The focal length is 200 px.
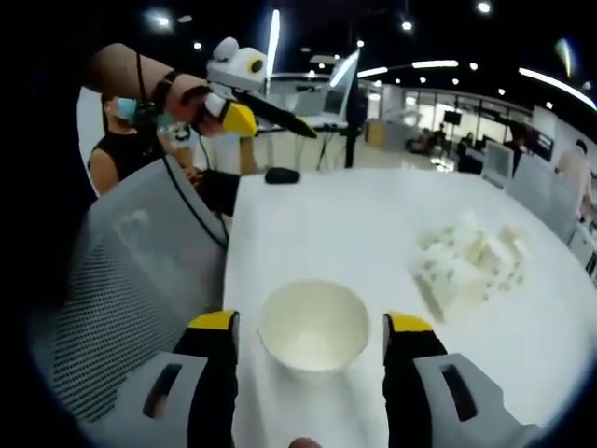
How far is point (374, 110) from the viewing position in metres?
4.497

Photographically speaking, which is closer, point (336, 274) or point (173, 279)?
point (173, 279)

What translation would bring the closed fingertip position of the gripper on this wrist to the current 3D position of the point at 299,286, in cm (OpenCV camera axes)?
(-1.7, -1.5, 0.3)

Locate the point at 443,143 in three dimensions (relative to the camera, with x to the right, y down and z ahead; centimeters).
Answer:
(327.4, -204.5, 368.9)

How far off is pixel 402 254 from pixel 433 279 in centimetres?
8.8

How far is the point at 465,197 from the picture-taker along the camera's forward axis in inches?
20.37

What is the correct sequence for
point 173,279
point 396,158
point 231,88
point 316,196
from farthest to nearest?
point 396,158, point 316,196, point 231,88, point 173,279

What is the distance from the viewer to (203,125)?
21.4 cm

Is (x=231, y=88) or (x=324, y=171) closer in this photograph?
(x=231, y=88)

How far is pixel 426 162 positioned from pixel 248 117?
4893mm

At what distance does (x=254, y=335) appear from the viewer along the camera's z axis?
0.588 feet

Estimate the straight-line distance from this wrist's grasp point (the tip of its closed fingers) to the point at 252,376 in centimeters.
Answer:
10.5

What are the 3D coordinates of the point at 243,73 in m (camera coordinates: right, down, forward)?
(-0.086, -0.203, 0.193)

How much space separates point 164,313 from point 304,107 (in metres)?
5.810

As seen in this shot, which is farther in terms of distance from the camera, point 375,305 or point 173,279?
point 375,305

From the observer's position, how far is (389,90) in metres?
4.124

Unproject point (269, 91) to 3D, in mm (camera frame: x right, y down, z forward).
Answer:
(-1135, -3886, 4601)

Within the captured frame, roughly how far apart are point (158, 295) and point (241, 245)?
0.537ft

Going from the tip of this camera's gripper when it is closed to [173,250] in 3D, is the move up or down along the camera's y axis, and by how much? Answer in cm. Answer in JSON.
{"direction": "up", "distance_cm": 2.8}

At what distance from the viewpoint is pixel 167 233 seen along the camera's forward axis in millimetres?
195

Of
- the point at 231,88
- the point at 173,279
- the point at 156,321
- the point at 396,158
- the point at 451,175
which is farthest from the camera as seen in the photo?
the point at 396,158

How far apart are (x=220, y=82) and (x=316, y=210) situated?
291 mm

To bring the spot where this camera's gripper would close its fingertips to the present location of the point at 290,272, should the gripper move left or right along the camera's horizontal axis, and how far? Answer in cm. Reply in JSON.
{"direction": "left", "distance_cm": 3.6}

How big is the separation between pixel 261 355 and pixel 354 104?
2.555 feet

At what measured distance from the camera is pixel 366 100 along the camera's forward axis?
4477mm

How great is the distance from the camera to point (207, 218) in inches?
11.14

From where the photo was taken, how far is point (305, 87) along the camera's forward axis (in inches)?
182.12
